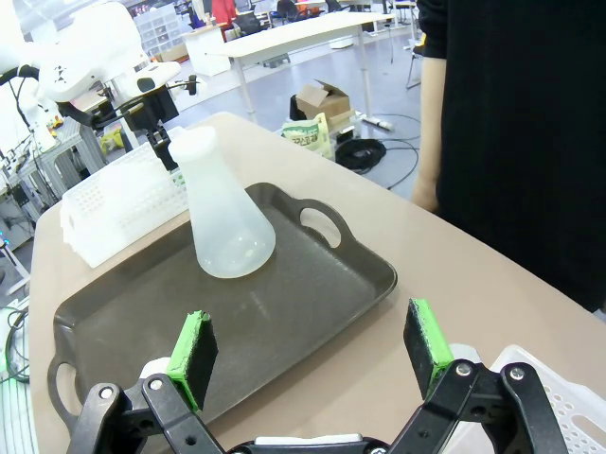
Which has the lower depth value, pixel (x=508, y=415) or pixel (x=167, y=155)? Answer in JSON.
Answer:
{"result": "pixel (x=508, y=415)"}
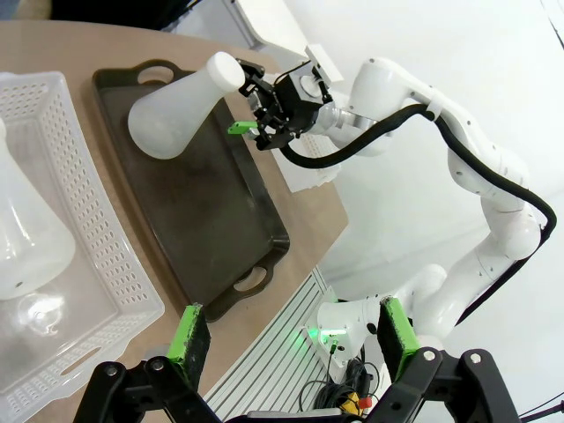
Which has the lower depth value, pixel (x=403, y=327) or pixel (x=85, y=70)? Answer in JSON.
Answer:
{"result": "pixel (x=403, y=327)"}
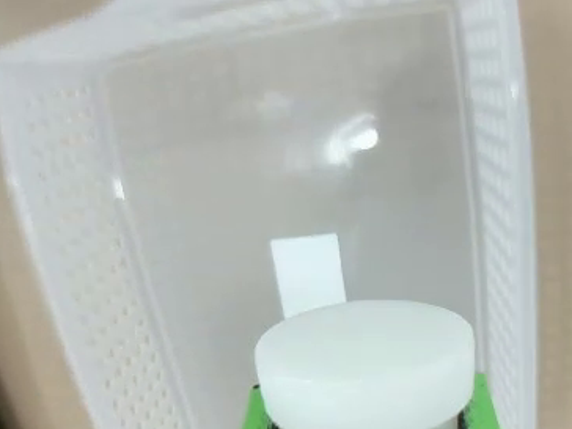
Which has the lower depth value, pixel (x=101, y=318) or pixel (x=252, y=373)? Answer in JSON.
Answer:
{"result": "pixel (x=101, y=318)"}
